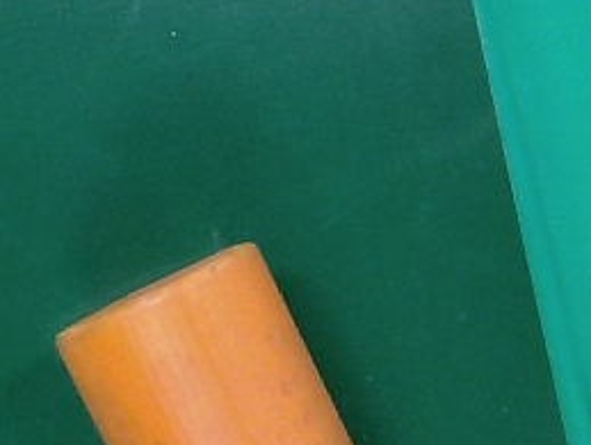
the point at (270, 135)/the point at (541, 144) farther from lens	point at (541, 144)
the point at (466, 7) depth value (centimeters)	23.9
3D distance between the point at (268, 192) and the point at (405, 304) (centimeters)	3.9
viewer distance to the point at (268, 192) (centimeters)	23.3
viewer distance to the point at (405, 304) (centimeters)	23.7
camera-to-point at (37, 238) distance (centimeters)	22.5
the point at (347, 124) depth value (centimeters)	23.5
